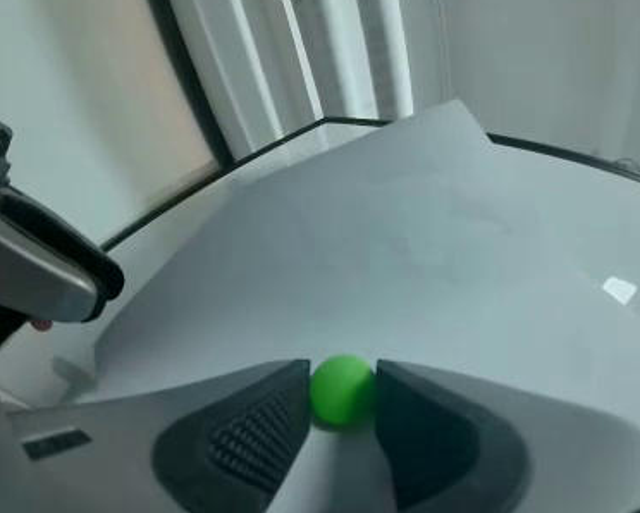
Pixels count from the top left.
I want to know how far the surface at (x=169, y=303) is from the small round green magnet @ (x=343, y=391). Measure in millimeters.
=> about 153 millimeters
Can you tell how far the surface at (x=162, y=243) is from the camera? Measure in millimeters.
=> about 264 millimeters
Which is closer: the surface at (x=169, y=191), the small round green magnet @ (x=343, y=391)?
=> the small round green magnet @ (x=343, y=391)
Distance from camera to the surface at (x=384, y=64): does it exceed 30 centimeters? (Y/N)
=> Y
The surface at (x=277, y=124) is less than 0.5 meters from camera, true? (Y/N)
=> N
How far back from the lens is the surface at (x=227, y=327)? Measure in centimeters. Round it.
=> about 16 centimeters
